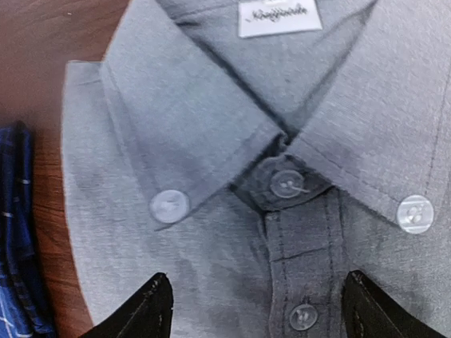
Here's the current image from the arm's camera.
Sideways distance, fingertips to the grey shirt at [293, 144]? Reply in plain English.
From here, 1.1 cm right.
image from the wrist: is it up or down to get on the grey shirt
Reply in plain English.
Looks like up.
Distance the end effector must still advance to draw level with the grey shirt? Reply in plain English.
Approx. 1.6 cm.
